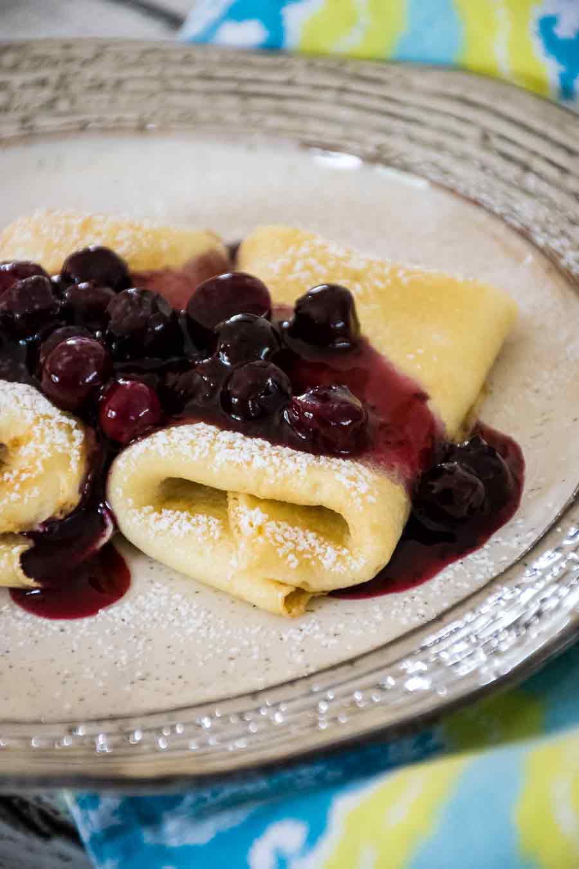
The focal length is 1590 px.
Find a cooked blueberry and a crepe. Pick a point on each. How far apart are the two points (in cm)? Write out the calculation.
Cooked blueberry: pixel (226, 302), depth ≈ 30.9 cm
Crepe: pixel (293, 491), depth ≈ 28.2 cm
Offset across the image ≈ 3.8 cm
Depth offset = 30.9 − 28.2 = 2.7 cm
Straight-line distance = √(offset across the image² + depth offset²) = √(3.8² + 2.7²) = 4.7 cm
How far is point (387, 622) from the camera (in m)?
0.277
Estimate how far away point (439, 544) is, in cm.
28.9
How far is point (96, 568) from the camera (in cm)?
29.6
